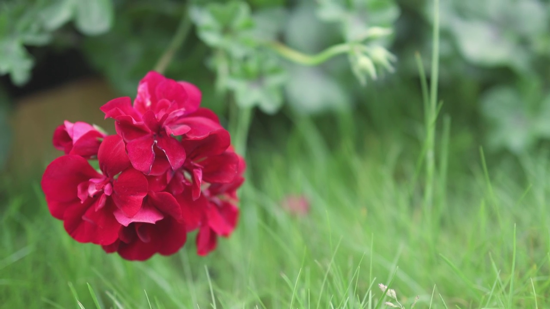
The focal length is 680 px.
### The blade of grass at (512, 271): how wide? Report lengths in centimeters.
0.2

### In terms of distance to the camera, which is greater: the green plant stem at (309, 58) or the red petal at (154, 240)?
green plant stem

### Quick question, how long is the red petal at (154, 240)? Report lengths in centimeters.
2.9

